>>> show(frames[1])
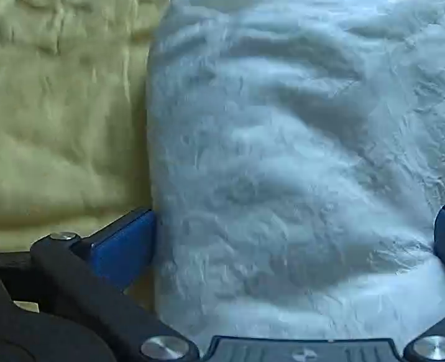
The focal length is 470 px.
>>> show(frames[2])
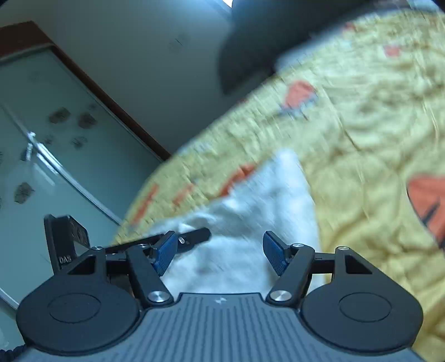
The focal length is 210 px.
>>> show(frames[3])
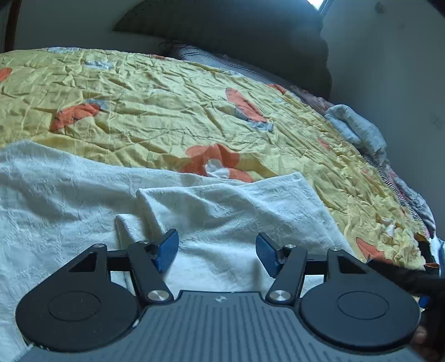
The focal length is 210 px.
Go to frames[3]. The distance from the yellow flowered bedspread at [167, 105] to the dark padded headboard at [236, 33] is 47.1 inches.
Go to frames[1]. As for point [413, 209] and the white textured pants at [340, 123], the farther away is the white textured pants at [340, 123].
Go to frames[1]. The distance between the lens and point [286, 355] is 2.6 inches.
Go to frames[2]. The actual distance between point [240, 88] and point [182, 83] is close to 16.2 inches.
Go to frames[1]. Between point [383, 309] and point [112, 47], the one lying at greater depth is point [112, 47].
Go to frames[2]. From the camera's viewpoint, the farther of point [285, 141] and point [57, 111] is point [57, 111].
